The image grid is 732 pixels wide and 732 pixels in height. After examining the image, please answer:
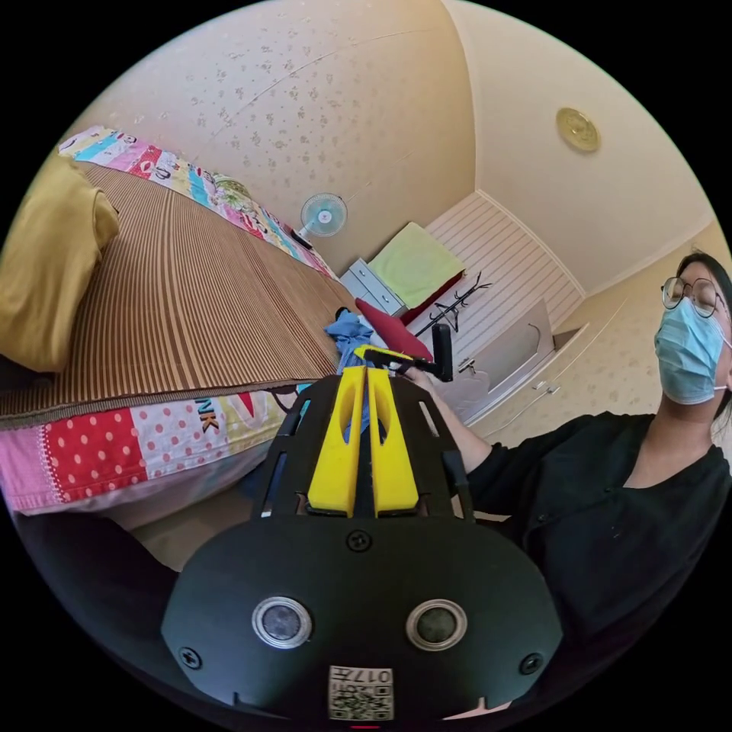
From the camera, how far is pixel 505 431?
153.1cm

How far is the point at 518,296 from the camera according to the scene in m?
2.742

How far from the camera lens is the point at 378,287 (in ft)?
9.728

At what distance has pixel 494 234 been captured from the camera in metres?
2.789

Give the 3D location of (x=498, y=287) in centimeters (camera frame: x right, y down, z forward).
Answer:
(199.9, -134.1, 284.1)

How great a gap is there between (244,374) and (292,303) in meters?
0.518

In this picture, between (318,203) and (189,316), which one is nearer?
(189,316)

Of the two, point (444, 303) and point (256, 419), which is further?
point (444, 303)

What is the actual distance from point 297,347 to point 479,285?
3256 mm

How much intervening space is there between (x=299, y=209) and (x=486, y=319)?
2926 mm

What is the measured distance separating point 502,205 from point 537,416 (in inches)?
146.81

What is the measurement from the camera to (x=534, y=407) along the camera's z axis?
1465 mm

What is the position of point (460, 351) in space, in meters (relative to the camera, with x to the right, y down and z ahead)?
(1.395, -0.347, 3.135)

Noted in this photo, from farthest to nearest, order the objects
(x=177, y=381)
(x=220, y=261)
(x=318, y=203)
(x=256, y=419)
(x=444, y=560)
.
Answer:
(x=318, y=203), (x=220, y=261), (x=256, y=419), (x=177, y=381), (x=444, y=560)

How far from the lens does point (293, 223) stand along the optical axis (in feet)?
6.486

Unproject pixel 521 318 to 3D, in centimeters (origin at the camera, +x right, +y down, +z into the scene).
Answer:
(200.5, -73.0, 238.2)

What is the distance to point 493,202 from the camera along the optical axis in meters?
2.724

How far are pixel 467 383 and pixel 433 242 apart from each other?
2144 mm

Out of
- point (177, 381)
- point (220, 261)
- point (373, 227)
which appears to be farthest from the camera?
point (373, 227)

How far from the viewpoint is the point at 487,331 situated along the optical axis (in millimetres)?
2959

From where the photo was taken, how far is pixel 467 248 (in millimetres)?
2953

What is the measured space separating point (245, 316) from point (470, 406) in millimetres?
3169

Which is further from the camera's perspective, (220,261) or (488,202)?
(488,202)
